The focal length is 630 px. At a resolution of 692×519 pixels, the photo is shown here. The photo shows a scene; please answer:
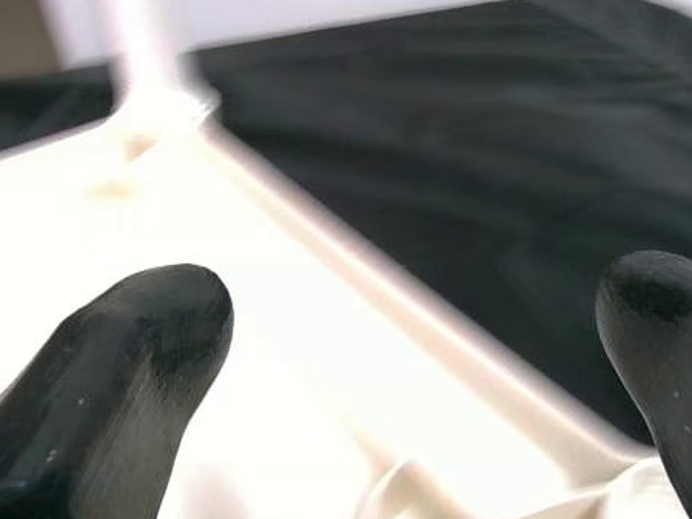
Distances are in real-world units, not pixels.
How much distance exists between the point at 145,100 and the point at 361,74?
16.6cm

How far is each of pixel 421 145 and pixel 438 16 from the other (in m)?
0.254

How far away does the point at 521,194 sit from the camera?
1.091ft

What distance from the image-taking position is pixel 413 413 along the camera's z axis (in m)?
0.223

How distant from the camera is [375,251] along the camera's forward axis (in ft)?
0.983

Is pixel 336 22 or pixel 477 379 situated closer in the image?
pixel 477 379

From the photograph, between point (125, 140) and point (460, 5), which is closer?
point (125, 140)

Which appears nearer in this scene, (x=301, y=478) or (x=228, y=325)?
(x=228, y=325)

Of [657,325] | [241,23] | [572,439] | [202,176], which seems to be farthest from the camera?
[241,23]

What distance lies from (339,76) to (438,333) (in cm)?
26.6

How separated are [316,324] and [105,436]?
0.199 metres

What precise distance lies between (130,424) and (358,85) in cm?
39.9

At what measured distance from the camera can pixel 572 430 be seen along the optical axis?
0.208 metres

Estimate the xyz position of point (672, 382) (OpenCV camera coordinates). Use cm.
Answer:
(4.2, 1.6, 8.2)

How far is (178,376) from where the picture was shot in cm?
8.3

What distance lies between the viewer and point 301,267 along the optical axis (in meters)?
0.282

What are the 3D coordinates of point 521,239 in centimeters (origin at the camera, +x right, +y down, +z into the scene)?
(8.5, -1.0, 30.4)

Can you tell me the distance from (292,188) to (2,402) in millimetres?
286

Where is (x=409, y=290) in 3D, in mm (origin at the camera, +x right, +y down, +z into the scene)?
(26, 12, 263)

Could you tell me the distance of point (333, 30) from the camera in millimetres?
527

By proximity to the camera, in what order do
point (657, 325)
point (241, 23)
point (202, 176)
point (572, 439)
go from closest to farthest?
point (657, 325), point (572, 439), point (202, 176), point (241, 23)

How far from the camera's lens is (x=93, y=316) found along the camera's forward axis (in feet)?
0.243

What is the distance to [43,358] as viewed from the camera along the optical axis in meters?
0.068
